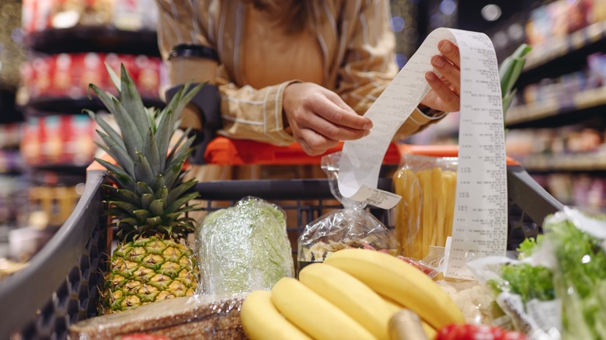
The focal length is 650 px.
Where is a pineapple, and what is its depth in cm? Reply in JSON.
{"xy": [146, 200], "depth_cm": 97.7}
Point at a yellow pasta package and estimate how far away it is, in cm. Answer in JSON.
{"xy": [424, 202], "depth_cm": 101.9}
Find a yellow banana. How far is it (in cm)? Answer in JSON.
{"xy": [398, 284], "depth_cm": 74.0}
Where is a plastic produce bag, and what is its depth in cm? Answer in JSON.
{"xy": [343, 225], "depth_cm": 102.9}
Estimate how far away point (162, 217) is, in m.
1.003
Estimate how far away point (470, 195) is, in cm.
80.5
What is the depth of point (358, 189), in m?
0.974
